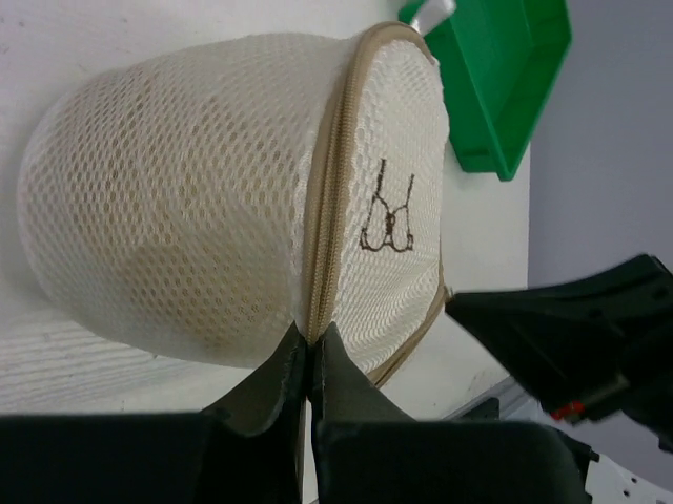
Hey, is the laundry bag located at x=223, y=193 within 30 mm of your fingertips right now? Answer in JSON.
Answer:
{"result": false}
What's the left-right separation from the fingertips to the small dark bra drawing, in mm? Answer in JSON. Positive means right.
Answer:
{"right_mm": 33}
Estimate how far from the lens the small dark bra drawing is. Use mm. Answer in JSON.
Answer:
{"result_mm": 184}
